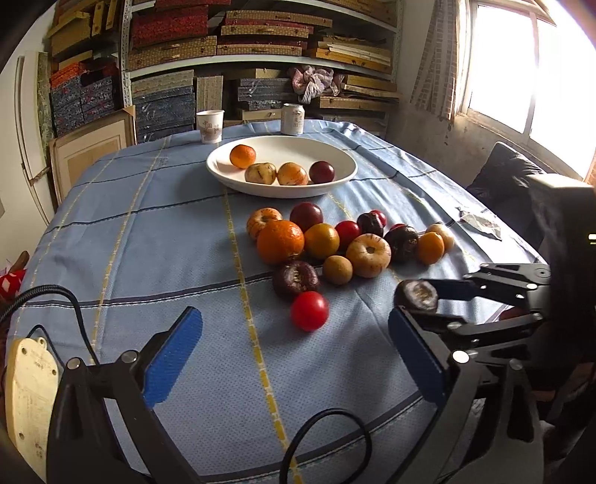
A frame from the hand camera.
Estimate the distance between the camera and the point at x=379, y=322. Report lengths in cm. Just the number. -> 18.0
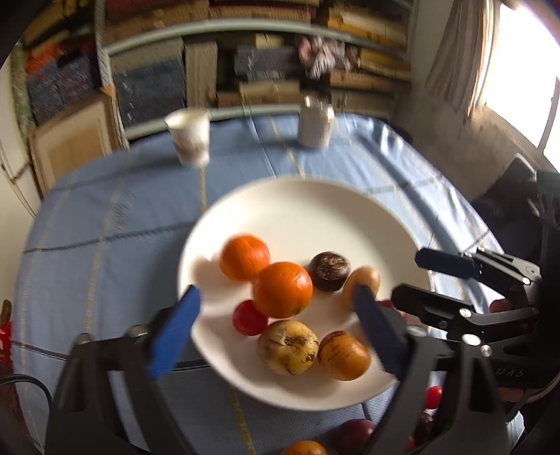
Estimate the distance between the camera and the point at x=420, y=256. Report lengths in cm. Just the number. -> 14.8
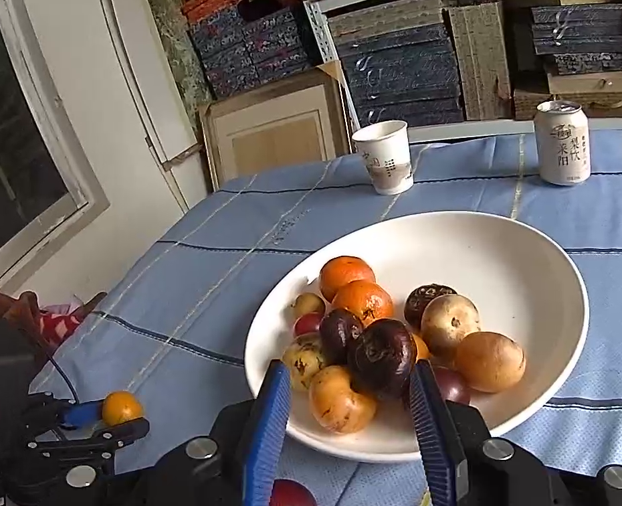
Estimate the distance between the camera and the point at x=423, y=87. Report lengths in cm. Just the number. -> 126.5
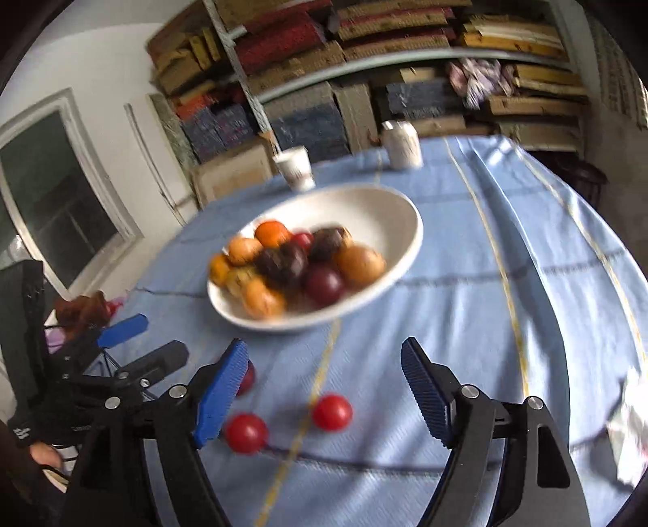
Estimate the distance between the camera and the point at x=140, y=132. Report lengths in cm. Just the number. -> 101.6
